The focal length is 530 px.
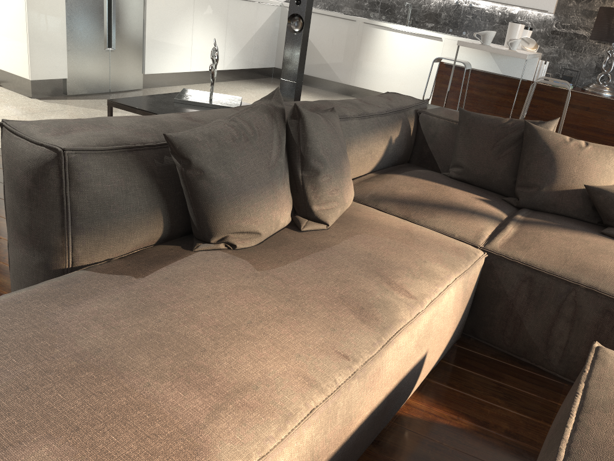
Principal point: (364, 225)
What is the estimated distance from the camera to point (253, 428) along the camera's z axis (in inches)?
35.9

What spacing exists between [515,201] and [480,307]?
1.98ft

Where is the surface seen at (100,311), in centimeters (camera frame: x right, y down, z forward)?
(-55, 18, 110)

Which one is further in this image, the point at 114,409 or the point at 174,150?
the point at 174,150

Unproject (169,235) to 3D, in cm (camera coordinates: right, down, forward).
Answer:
(-55, 3, 148)

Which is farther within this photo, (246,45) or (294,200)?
(246,45)

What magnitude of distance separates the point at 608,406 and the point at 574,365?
26.9 inches

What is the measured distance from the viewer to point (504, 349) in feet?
6.39

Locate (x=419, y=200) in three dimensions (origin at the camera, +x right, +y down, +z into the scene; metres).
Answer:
(0.22, -0.10, 2.14)

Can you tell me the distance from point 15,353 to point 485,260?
142cm

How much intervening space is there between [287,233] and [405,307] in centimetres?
45

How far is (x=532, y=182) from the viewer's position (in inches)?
89.3

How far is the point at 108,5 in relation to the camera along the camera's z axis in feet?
14.9

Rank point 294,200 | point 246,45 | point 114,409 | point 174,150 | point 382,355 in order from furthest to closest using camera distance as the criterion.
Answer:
point 246,45 > point 294,200 > point 174,150 > point 382,355 > point 114,409

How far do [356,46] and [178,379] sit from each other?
254 inches

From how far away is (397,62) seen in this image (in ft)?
22.1

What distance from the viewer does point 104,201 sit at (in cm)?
129

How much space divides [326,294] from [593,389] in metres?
0.66

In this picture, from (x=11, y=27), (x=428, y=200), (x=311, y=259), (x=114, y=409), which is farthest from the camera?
(x=11, y=27)

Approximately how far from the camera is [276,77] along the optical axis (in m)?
7.44

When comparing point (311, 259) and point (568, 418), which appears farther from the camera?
point (311, 259)

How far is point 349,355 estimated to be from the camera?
1.15 m

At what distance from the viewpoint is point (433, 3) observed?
277 inches
